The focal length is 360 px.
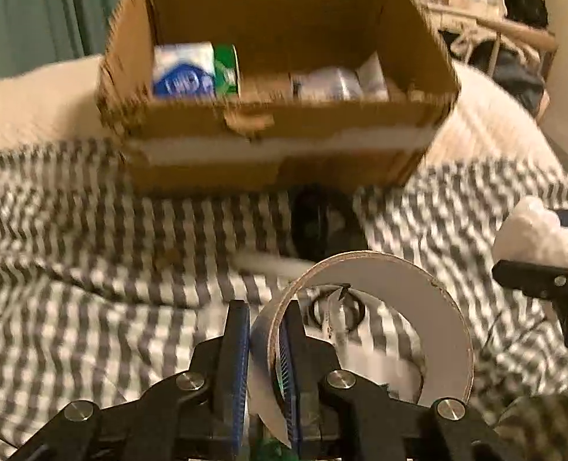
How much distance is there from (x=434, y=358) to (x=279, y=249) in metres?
0.193

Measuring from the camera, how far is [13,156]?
0.321 meters

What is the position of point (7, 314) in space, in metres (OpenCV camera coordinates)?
(-0.226, 0.073, 0.228)

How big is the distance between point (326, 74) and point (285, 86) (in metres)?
0.093

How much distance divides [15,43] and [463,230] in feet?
6.402

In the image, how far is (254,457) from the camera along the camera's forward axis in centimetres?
18.7

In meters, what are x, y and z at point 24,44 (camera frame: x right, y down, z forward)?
(-1.315, -0.952, 1.312)

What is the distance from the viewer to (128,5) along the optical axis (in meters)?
0.245

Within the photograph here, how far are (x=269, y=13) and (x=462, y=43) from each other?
1.542m

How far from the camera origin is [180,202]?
0.321 meters

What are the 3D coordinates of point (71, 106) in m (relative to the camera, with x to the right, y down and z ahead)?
(-0.258, -0.150, 0.366)

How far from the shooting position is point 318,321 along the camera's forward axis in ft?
0.856

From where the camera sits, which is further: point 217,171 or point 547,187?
point 547,187

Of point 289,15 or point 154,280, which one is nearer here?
point 154,280

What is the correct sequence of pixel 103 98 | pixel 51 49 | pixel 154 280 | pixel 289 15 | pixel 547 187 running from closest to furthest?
pixel 103 98, pixel 154 280, pixel 547 187, pixel 289 15, pixel 51 49

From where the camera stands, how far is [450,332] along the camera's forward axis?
13.7cm

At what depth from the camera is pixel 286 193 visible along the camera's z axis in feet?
1.123

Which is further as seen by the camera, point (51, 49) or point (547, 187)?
point (51, 49)

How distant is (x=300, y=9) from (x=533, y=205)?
337mm

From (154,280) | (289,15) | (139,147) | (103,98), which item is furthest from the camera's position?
(289,15)

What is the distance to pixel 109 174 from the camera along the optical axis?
12.67 inches

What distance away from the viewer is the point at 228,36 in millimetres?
393

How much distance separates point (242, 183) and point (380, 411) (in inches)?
10.29
